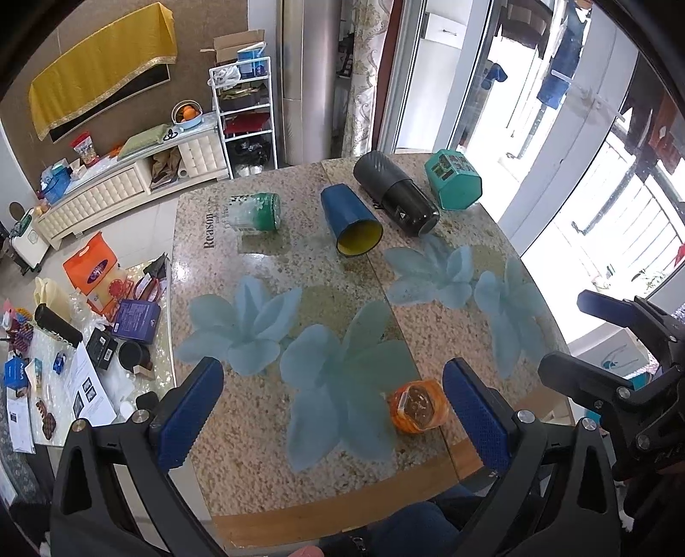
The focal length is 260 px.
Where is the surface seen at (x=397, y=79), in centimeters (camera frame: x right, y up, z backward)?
(36.5, 124.4, -120.7)

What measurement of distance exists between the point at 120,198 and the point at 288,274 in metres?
1.87

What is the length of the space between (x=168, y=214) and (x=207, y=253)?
1457mm

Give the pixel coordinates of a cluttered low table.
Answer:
[77,364]

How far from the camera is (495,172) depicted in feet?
6.66

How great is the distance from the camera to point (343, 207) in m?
0.39

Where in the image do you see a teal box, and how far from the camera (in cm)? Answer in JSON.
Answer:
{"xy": [454, 180], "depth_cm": 43.6}

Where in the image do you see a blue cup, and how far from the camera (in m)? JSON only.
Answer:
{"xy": [350, 223], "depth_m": 0.363}

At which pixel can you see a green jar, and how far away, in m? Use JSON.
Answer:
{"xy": [256, 211], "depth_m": 0.391}

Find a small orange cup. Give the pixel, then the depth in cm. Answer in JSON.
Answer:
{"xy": [418, 405], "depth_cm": 25.8}

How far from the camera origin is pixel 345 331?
14.21 inches

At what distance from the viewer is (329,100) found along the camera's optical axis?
1.33 meters

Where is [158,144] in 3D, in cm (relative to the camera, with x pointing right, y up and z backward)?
(-113.8, 88.7, -120.3)

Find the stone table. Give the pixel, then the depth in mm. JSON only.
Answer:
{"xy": [266, 429], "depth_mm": 286}

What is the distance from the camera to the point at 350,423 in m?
0.30

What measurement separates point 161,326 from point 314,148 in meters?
1.43

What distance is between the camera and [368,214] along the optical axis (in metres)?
0.38

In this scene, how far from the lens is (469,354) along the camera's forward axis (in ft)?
1.15

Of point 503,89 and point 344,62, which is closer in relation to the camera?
point 344,62

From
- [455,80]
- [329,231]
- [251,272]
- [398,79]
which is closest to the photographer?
[251,272]

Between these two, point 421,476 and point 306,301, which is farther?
point 306,301

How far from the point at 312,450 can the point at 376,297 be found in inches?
9.24

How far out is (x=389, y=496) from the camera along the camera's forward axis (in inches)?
9.75
